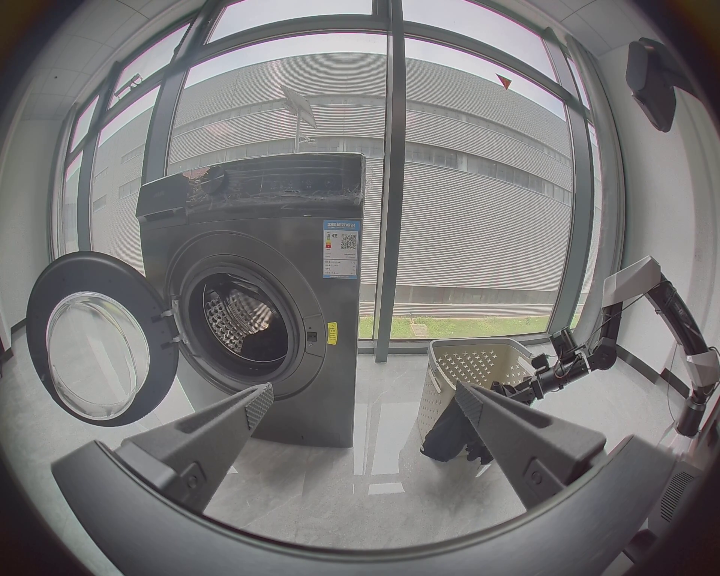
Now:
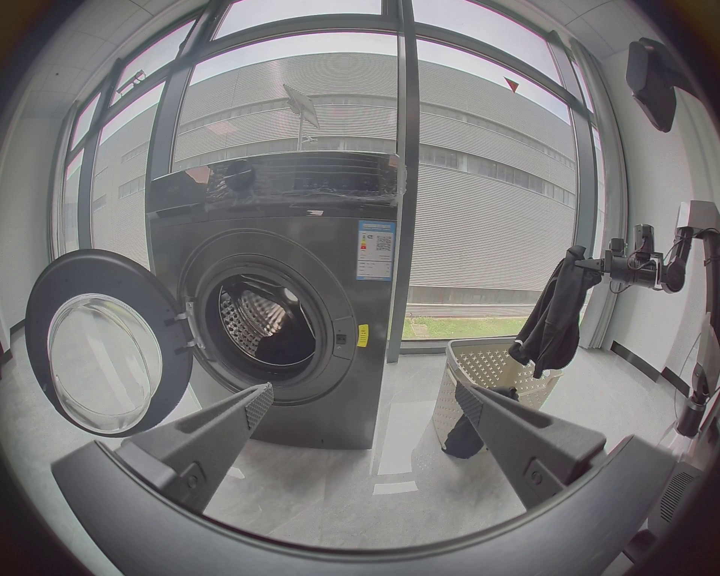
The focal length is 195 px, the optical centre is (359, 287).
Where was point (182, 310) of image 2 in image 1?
[168, 307]
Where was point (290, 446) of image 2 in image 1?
[273, 441]
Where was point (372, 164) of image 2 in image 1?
[336, 165]
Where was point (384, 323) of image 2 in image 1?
[352, 321]
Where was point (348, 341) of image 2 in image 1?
[319, 338]
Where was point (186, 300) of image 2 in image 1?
[172, 298]
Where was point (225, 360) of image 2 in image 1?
[208, 355]
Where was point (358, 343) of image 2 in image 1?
[328, 341]
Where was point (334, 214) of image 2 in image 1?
[301, 214]
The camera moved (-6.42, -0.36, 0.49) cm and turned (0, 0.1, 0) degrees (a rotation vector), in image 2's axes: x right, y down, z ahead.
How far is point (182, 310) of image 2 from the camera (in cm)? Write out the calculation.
Same point in image 1: (168, 307)
Lens distortion: too large to triangulate
Estimated depth ≈ 37.5 cm
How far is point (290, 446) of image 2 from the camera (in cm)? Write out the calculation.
Same point in image 1: (273, 441)
Lens distortion: too large to triangulate
Estimated depth ≈ 53.4 cm
